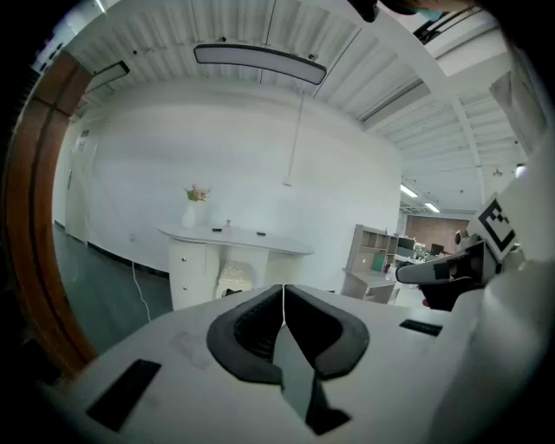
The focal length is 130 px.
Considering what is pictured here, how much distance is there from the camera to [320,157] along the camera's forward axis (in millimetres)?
1369

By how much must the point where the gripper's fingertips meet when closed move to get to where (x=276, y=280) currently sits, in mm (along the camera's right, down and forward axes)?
(-32, 388, 818)

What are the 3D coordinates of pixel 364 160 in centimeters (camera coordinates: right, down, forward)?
(114.9, -82.2, 149.2)

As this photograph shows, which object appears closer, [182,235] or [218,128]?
[182,235]

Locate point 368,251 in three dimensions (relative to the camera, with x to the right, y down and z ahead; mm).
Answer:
(1214, 416, 1571)

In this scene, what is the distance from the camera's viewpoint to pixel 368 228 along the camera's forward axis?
1425 mm

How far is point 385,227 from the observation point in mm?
1647

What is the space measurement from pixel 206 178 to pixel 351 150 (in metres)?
1.74

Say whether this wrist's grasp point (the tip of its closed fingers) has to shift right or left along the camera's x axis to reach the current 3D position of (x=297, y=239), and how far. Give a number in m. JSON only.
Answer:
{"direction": "right", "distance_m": 0.192}

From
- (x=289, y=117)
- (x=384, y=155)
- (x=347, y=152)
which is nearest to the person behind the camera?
(x=289, y=117)

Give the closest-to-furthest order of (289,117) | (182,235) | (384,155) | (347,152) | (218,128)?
(182,235) → (218,128) → (289,117) → (347,152) → (384,155)

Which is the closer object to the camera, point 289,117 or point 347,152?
point 289,117

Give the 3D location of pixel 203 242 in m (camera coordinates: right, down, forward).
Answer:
(-0.439, 0.120, 0.690)

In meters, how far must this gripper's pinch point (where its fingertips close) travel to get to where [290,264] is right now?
0.83

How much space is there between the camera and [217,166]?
1180 mm

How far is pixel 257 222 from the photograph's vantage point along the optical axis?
51.30 inches

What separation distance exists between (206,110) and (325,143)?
1419 millimetres

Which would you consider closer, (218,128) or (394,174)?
(218,128)

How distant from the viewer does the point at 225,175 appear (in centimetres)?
120.4

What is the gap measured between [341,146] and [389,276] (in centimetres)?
170.6

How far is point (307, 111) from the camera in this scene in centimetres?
129.2

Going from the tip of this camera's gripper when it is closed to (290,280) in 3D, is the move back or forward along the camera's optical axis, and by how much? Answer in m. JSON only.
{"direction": "forward", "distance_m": 0.811}

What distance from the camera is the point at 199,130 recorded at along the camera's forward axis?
1.10 meters

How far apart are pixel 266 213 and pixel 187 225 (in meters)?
0.73

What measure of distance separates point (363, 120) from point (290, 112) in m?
1.13

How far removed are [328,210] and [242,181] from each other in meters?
0.98

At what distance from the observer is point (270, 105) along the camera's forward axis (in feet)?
3.98
